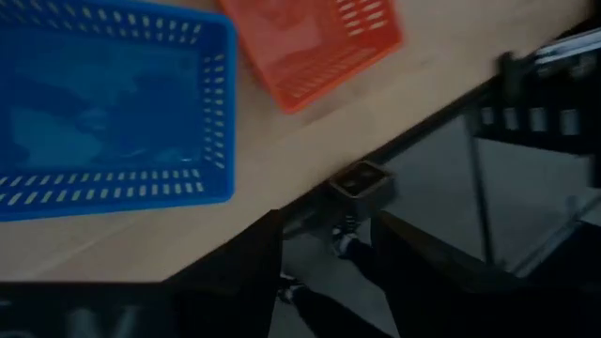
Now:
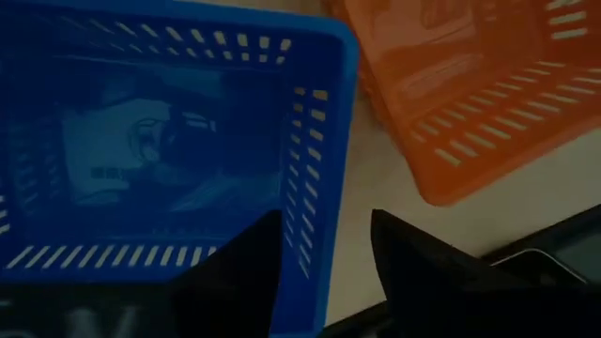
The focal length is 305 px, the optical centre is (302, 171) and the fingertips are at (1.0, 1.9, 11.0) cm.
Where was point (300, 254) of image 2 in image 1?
[215, 166]
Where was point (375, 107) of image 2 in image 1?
[254, 72]
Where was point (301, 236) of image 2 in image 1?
[215, 154]
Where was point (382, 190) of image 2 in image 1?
[265, 123]
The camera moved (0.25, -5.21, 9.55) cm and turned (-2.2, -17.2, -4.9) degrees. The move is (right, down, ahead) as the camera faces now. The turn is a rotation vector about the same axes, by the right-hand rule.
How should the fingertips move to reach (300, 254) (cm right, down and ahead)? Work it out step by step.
Match in image 1: (215, 166)
Lens distortion: small
Without the rotation = (215, 166) rotated by (2.2, 17.2, 4.9) degrees = (310, 151)
Shift in y = 151 - 254 = -103 px
Pixels from centre = 151 - 171 = -20 px
Depth = (focal length * move down - pixels from centre * move ahead) / shift = (305 * (-5.21) - (-20) * 9.55) / (-103) = (-1589.05 - (-191)) / (-103) = -1398.05 / (-103) = 13.6 cm
Right of the camera = (x - centre x) * depth / focal length = (300 - 302) * 13.6 / 305 = -0.1 cm
Down from the camera = (y - centre y) * depth / focal length = (254 - 171) * 13.6 / 305 = 3.7 cm
Offset = (right, down, depth) - fingertips = (-0.1, 3.7, 13.6) - (1.0, 1.9, 11.0) = (-1.1, 1.8, 2.6) cm
Between the fingers? no
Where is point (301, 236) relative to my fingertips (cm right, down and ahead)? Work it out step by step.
Match in image 1: (215, 154)
Lens distortion: small
Without the rotation = (215, 154) rotated by (2.2, 17.2, 4.9) degrees = (311, 140)
Shift in y = 140 - 236 = -96 px
Pixels from centre = 140 - 171 = -31 px
Depth = (focal length * move down - pixels from centre * move ahead) / shift = (305 * (-5.21) - (-31) * 9.55) / (-96) = (-1589.05 - (-296.05)) / (-96) = -1293 / (-96) = 13.5 cm
Right of the camera = (x - centre x) * depth / focal length = (301 - 302) * 13.5 / 305 = 0.0 cm
Down from the camera = (y - centre y) * depth / focal length = (236 - 171) * 13.5 / 305 = 2.9 cm
Offset = (right, down, depth) - fingertips = (0.0, 2.9, 13.5) - (1.0, 1.9, 11.0) = (-1.0, 1.0, 2.5) cm
Between the fingers? no
